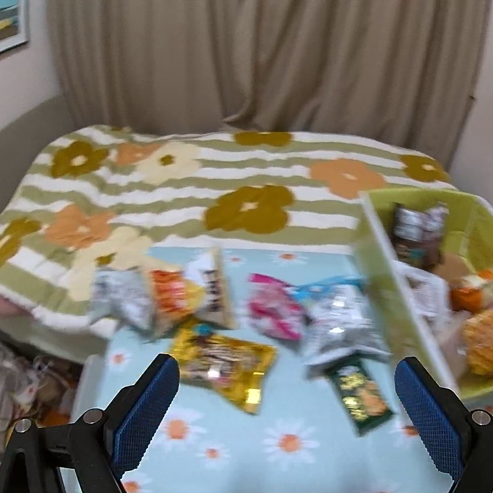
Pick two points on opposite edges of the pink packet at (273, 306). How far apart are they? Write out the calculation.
True size ≈ 6.8 cm
Edges: (247, 306), (301, 307)
Size in the image = sqrt((301 - 247)^2 + (307 - 306)^2) = 54 px
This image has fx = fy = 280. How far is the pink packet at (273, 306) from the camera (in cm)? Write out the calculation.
Distance from the camera = focal length * true size / size in the image = 280 * 6.8 / 54 = 35.3 cm
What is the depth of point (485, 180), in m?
0.986
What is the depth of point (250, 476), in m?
0.253
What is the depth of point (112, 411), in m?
0.068
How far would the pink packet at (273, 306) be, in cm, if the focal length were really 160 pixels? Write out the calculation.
Distance from the camera = focal length * true size / size in the image = 160 * 6.8 / 54 = 20.1 cm
